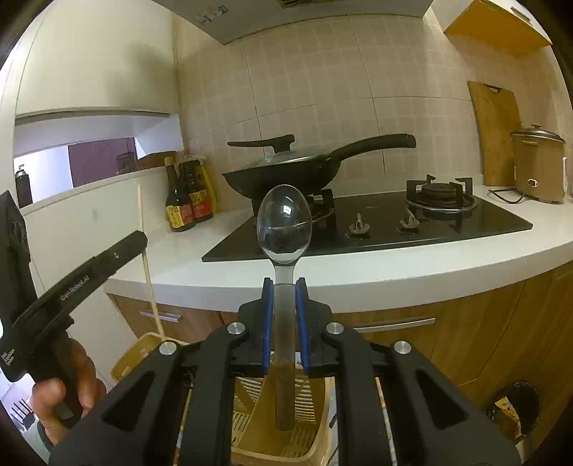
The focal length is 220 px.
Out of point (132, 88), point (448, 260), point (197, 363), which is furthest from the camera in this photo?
point (132, 88)

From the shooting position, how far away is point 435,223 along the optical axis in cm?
37.6

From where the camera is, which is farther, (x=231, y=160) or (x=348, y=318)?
(x=231, y=160)

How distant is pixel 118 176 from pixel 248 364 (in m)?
0.745

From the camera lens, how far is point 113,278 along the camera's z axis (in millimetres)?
425

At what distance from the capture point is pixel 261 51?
0.673 meters

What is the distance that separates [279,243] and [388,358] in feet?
0.292

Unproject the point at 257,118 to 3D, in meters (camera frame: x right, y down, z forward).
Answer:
(-0.111, -0.458, 0.788)

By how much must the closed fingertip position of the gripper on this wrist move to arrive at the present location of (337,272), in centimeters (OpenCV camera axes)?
(7.3, 2.0, 17.8)

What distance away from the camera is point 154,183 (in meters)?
0.701

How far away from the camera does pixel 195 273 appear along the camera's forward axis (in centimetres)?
38.7

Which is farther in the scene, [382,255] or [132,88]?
[132,88]

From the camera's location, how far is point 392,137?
0.309 meters

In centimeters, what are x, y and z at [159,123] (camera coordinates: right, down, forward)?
(-61.3, -53.5, 84.5)

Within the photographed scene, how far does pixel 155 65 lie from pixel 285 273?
3.497 feet

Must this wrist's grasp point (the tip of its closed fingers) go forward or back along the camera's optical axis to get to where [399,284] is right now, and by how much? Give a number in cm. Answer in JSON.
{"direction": "forward", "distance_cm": 13.0}

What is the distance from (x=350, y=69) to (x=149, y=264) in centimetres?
92.9

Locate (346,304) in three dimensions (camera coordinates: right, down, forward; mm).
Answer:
(85, 99, 288)

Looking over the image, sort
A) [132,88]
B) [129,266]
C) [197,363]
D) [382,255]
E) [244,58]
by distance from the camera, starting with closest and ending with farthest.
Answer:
1. [197,363]
2. [382,255]
3. [129,266]
4. [132,88]
5. [244,58]

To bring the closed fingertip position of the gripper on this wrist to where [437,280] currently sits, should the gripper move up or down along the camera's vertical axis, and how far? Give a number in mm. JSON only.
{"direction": "down", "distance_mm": 29}

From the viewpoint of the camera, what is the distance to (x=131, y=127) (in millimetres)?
740

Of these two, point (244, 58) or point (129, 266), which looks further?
point (244, 58)

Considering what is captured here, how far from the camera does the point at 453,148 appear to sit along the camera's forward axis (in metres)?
0.641

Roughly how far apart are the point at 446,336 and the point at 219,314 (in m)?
0.425

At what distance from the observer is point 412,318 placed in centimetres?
28.4

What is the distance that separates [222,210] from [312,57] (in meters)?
0.762

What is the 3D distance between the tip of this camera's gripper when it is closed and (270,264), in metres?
0.246
